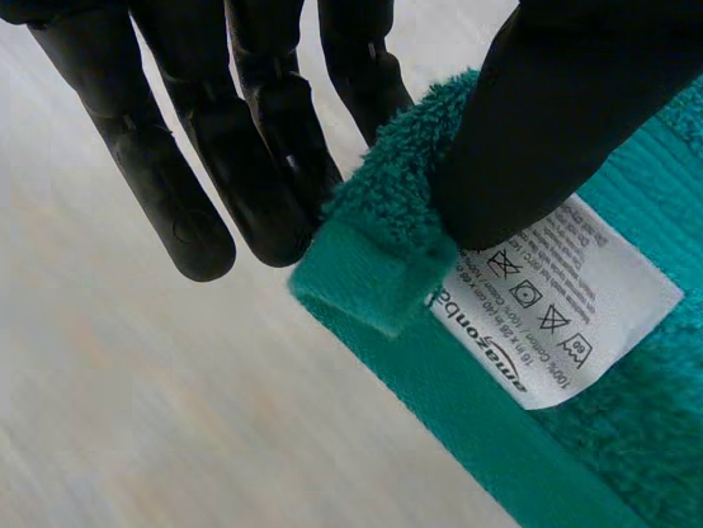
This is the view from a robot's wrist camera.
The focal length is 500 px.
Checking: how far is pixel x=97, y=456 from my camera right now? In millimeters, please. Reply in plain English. The camera is separated from pixel x=97, y=456 by 492 millimetres.
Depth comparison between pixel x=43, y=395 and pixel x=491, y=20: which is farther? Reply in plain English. Of pixel x=43, y=395 and pixel x=491, y=20, the one with the larger depth is pixel x=491, y=20.
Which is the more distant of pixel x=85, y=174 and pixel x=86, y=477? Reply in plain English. Measured from the camera, the farther of pixel x=85, y=174 and pixel x=86, y=477 is pixel x=85, y=174.
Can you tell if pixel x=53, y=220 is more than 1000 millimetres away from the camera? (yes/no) No
